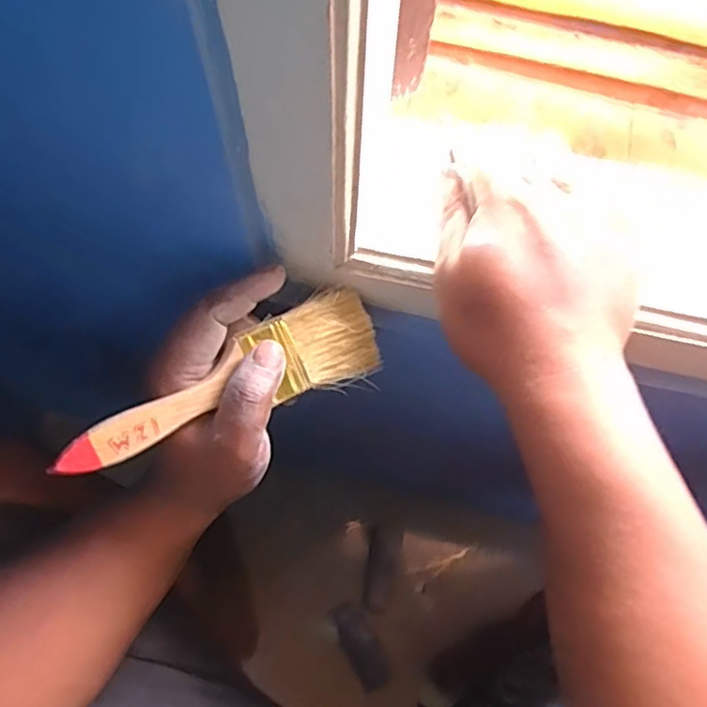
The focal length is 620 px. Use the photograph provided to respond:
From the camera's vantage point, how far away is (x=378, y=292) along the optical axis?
341 mm

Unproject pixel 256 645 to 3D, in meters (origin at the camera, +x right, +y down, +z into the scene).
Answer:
(-0.117, 0.358, 0.746)

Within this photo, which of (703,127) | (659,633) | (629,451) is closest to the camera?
(659,633)

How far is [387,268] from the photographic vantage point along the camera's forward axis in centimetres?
33.2

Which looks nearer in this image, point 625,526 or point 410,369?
point 625,526

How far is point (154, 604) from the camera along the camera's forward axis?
1.175ft

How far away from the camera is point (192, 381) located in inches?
12.44

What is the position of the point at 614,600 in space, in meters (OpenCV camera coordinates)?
(0.107, 0.102, 0.247)

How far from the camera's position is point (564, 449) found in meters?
0.261

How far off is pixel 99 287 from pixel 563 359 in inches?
19.92

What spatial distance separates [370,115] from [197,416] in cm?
17.8

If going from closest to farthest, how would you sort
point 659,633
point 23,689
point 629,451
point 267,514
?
point 659,633, point 629,451, point 23,689, point 267,514

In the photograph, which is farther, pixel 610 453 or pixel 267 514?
pixel 267 514

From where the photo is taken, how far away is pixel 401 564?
80.6 centimetres

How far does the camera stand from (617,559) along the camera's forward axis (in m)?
0.249

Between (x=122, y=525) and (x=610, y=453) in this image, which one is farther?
(x=122, y=525)

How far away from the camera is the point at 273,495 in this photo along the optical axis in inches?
30.44

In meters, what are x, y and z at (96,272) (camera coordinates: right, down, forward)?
(-0.253, -0.078, 0.616)

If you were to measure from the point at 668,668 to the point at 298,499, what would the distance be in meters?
0.590

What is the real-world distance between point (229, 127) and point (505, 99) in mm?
1011

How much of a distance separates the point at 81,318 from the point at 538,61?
945mm

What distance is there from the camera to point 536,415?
0.268 metres

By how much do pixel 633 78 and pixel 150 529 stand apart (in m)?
1.184
